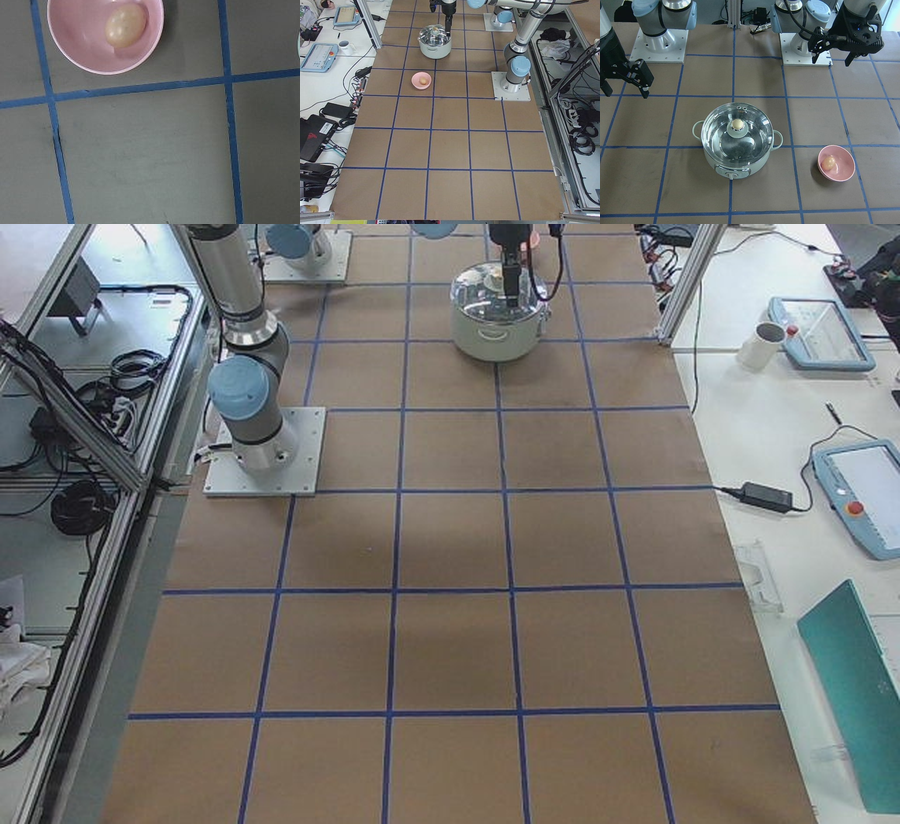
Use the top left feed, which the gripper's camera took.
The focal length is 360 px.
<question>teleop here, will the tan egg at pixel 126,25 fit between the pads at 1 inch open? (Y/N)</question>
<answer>N</answer>
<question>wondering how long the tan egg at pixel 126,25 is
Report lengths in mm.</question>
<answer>60 millimetres, roughly.</answer>
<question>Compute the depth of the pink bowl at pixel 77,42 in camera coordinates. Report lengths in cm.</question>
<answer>The pink bowl at pixel 77,42 sits about 44.8 centimetres away.</answer>
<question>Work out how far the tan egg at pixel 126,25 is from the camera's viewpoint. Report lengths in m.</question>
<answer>That's 0.434 metres.</answer>
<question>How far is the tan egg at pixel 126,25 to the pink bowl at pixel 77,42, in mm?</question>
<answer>I'd say 67 millimetres.</answer>
